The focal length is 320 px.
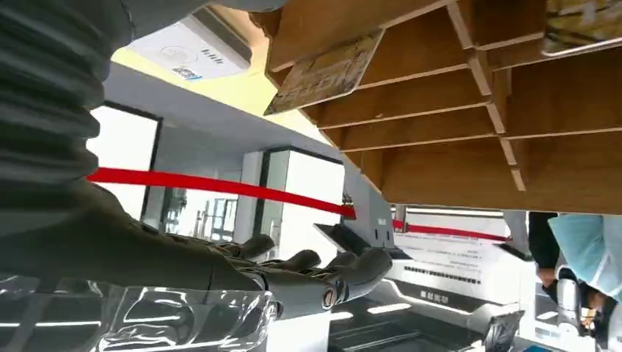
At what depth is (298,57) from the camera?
0.165 meters

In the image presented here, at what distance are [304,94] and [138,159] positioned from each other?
3.053m

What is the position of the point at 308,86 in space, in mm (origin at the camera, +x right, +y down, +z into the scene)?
(-1, -41, 142)

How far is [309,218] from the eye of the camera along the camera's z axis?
11.662 ft

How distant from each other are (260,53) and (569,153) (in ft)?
0.878

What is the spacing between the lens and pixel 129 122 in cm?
274.1

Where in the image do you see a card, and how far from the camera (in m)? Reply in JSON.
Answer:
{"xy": [326, 75], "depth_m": 0.138}

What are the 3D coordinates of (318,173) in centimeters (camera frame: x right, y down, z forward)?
(8.5, -5.9, 378.5)

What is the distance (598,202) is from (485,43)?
0.115 meters

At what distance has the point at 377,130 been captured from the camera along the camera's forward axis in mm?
208

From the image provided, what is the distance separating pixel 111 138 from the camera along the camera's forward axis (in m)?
2.662

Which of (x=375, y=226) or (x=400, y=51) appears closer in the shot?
(x=400, y=51)

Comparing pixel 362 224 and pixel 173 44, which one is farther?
pixel 362 224

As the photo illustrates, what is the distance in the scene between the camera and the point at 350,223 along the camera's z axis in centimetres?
158.3

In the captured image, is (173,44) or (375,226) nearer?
(173,44)

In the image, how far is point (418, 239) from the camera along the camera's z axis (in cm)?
629.9

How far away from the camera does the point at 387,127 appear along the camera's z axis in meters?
0.204

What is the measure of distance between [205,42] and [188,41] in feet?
0.046
